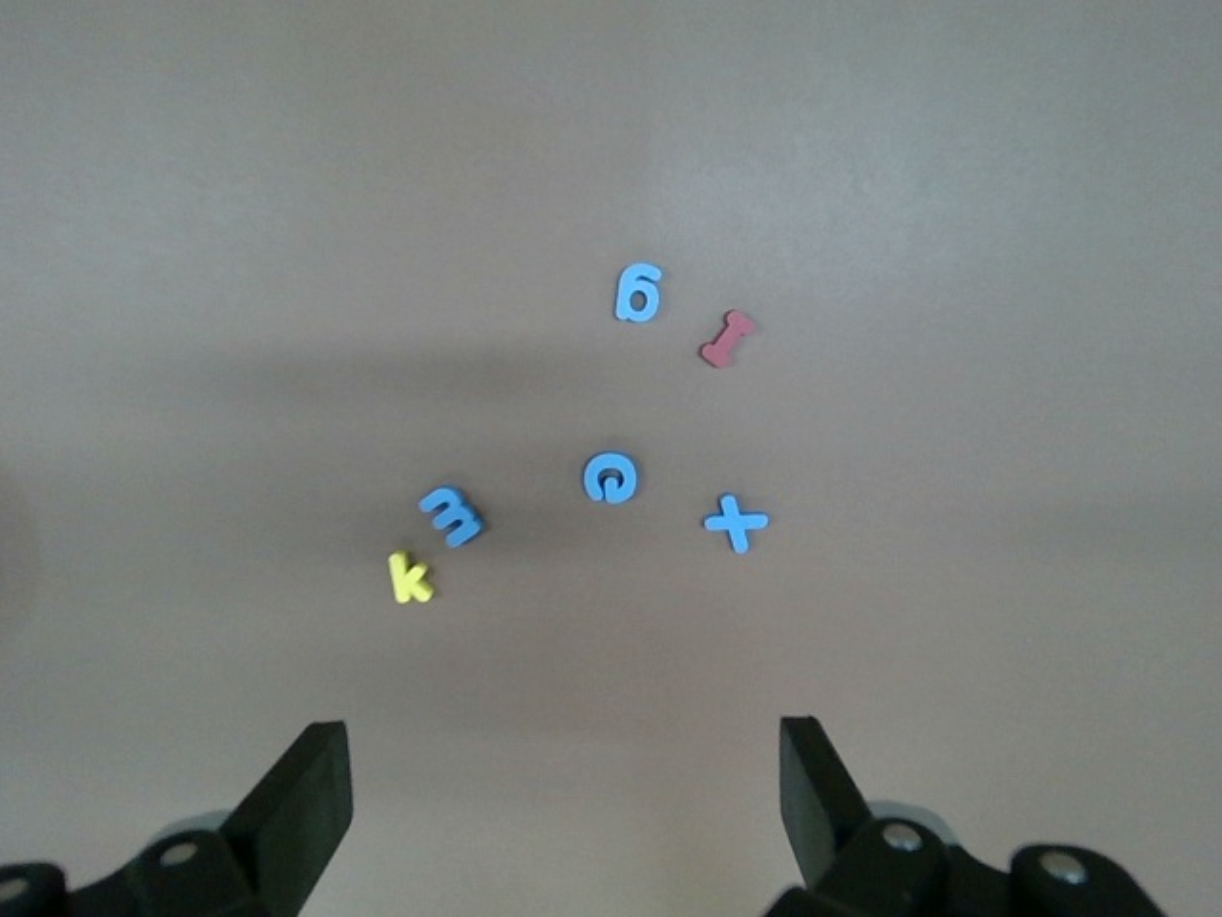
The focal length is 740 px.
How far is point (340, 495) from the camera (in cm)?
49.6
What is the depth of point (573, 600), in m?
0.509
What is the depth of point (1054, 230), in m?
0.429
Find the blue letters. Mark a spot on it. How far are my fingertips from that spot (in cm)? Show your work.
Where the fingertips would meet: pixel (566, 730), depth ≈ 16.4 cm
Blue letters: pixel (611, 478), depth ≈ 48.2 cm
Ahead = object depth - fingertip depth = 48.2 - 16.4 = 31.8 cm
Right of the fingertips ≈ 0.8 cm
Down from the fingertips ≈ -4.9 cm
Distance = √(ahead² + right² + down²) = √(31.8² + 0.8² + (-4.9)²) = 32.2 cm
